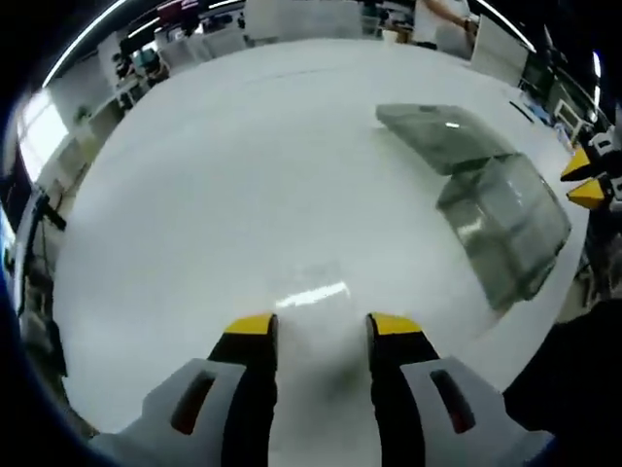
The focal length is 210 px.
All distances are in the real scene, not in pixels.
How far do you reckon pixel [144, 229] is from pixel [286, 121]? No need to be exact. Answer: About 9 inches
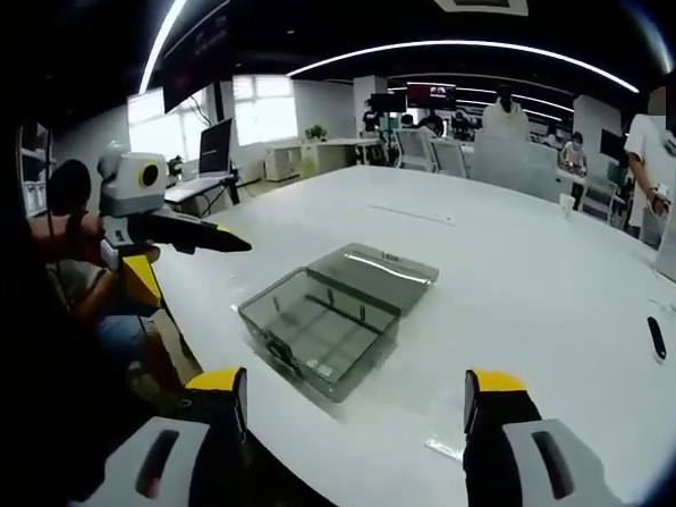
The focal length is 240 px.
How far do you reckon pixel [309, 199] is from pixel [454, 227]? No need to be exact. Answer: About 20 inches
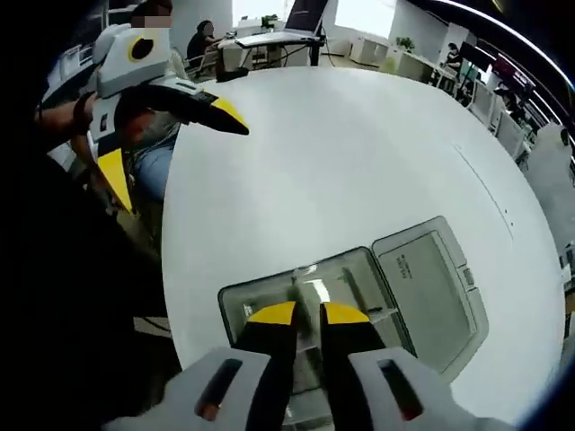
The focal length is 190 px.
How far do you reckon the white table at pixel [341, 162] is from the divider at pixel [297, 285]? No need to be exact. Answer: About 7 inches
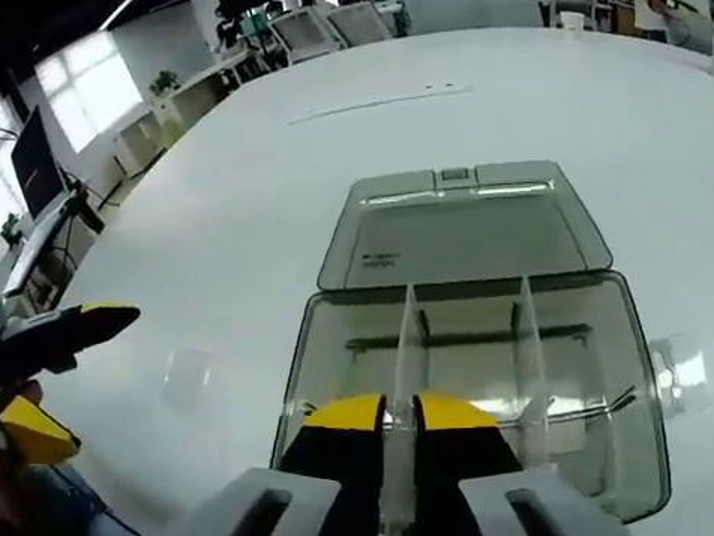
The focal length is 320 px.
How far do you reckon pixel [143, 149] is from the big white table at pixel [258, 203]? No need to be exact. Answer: About 184 inches
